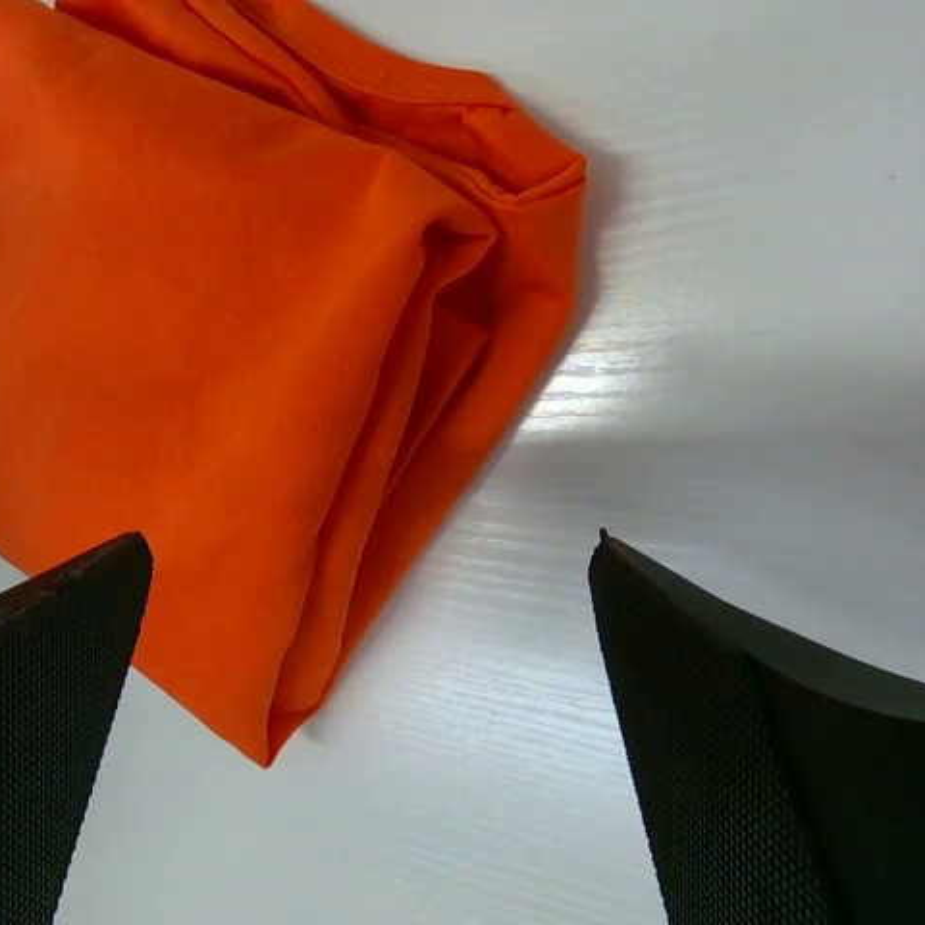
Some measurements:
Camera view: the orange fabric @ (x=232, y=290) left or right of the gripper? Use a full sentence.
From the hand's current position, the orange fabric @ (x=232, y=290) is to the left.
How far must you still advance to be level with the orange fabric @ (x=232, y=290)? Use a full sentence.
Moving straight along its axis, the tool tip reaches the level of the orange fabric @ (x=232, y=290) after 7.2 cm.
